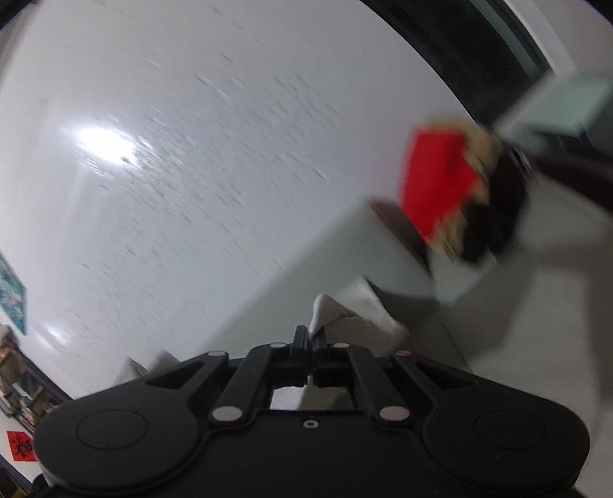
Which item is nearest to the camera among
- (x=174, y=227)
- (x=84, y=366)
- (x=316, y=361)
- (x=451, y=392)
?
(x=451, y=392)

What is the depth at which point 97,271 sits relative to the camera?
778 mm

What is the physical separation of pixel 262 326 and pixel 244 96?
1.831ft

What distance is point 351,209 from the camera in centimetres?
67.2

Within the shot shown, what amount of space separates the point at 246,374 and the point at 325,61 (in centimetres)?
66.1

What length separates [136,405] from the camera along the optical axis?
0.172ft

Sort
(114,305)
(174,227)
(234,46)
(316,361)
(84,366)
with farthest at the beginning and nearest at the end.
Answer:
(84,366)
(114,305)
(174,227)
(234,46)
(316,361)

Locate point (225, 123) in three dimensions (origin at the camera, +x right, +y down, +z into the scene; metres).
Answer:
(-0.204, -0.337, 0.583)

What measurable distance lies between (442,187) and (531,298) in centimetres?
23.4

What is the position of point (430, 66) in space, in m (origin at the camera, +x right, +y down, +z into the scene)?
(0.293, -0.497, 0.526)

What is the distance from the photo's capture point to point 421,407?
6.5 cm

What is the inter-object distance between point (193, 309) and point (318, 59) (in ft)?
2.533

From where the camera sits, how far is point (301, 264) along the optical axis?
0.666 metres

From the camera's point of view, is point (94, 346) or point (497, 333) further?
point (94, 346)

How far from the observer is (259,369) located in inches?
3.12

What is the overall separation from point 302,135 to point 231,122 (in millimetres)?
169

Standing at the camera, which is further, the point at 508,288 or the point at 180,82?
the point at 180,82

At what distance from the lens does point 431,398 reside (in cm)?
6.1

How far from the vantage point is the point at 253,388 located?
0.223 ft

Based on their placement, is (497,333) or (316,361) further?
(497,333)

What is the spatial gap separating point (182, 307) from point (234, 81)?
66.3 centimetres

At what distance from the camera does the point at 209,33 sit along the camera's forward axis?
470 mm

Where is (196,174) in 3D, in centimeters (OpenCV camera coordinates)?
(-28.7, -23.1, 64.0)
